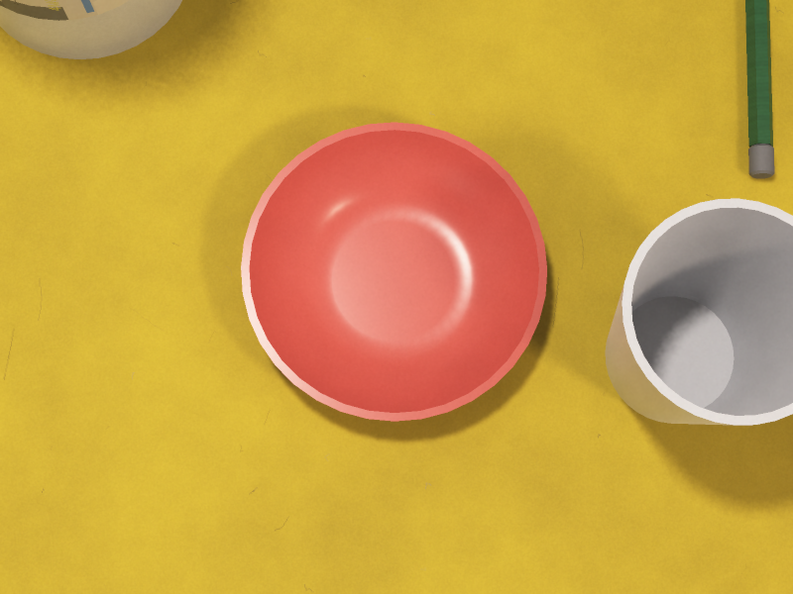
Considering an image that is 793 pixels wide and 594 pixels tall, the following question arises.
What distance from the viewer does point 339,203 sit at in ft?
1.793

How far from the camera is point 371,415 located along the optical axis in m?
0.512

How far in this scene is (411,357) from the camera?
0.538 m

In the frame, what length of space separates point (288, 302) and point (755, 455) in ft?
0.606

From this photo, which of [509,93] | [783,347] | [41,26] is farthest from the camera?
[509,93]

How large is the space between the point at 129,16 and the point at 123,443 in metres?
0.160

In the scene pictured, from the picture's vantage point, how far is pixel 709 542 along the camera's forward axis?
0.532 meters

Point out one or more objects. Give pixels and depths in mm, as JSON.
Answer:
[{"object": "cup", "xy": [709, 318], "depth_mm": 544}]

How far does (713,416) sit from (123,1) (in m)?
0.257

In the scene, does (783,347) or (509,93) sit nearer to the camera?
(783,347)

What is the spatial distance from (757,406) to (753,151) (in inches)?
4.82

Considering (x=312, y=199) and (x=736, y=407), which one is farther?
(x=312, y=199)

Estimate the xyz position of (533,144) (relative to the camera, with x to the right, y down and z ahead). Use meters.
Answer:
(0.054, -0.060, 0.560)

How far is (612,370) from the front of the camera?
1.723 feet

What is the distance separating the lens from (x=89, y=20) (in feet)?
1.726

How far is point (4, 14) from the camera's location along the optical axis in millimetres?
532

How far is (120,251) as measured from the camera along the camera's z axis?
21.53 inches

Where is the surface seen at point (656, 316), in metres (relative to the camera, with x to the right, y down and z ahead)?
(0.099, 0.007, 0.544)
